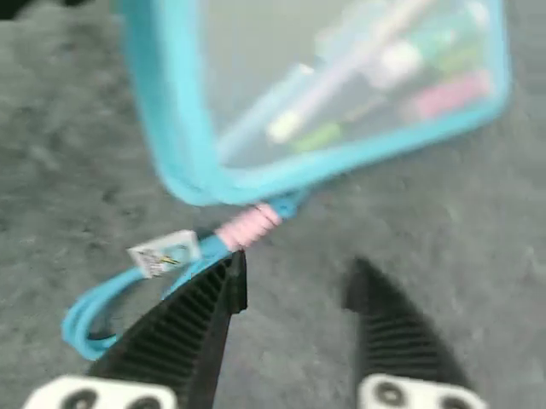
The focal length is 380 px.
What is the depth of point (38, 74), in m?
0.19
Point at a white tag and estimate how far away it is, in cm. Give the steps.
Position in the image: (158, 256)
Endpoints: (136, 264), (198, 242)
Size in pixels = sqrt((198 - 136)^2 + (264 - 242)^2) = 66 px
Physical size ≈ 3.4 cm
Distance from the camera = focal length * physical size / size in pixels = 380 * 3.4 / 66 = 19.6 cm
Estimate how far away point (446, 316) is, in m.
0.24
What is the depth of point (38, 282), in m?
0.20
